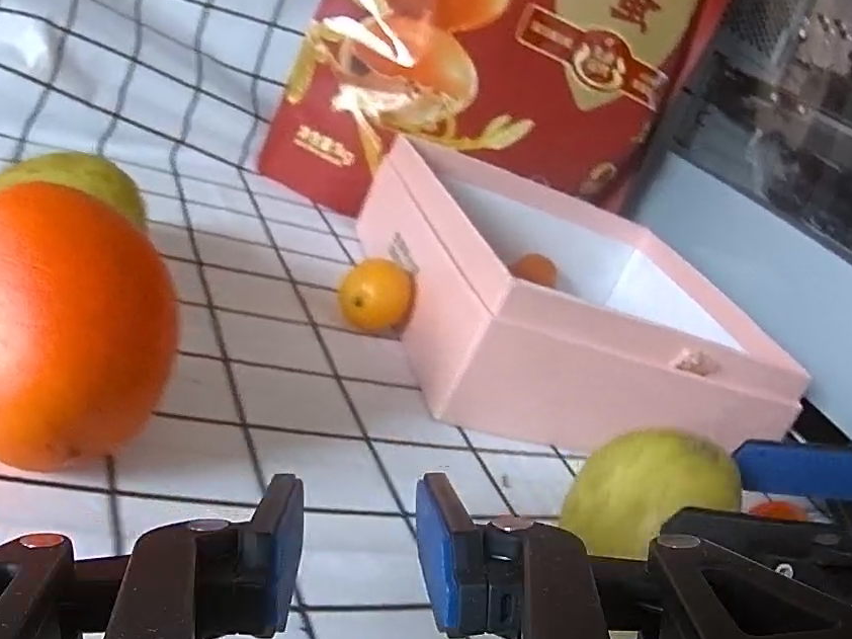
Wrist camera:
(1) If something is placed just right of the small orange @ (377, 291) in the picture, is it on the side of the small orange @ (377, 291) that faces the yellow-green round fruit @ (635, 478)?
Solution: Yes.
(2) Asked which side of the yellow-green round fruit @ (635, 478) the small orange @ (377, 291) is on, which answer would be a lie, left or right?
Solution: Right.
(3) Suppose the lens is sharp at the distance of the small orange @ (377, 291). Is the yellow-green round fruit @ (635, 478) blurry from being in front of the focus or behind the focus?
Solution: In front of the focus.
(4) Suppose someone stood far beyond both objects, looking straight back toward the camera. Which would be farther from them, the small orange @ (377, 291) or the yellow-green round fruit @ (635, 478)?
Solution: The yellow-green round fruit.
